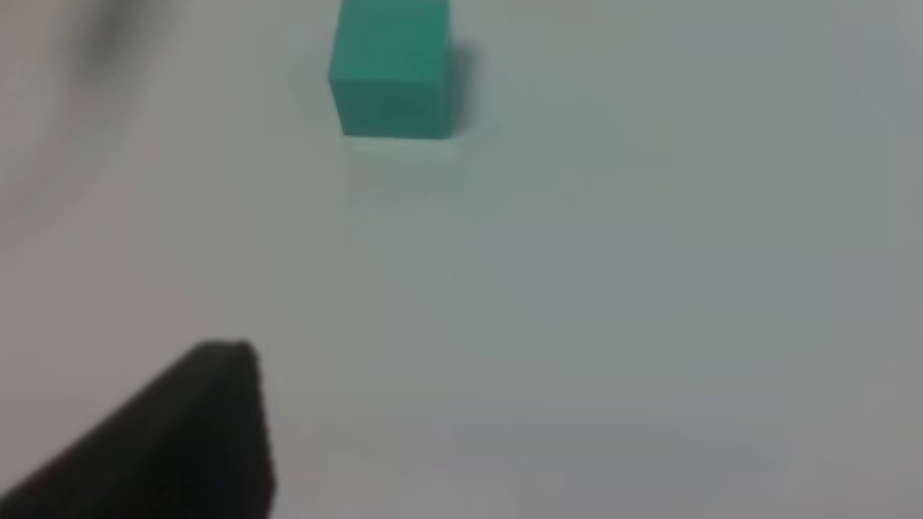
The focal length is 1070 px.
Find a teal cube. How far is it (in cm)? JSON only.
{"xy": [389, 73], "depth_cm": 37.4}
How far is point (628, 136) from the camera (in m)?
0.410
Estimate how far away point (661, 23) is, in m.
0.443
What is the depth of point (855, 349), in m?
0.364
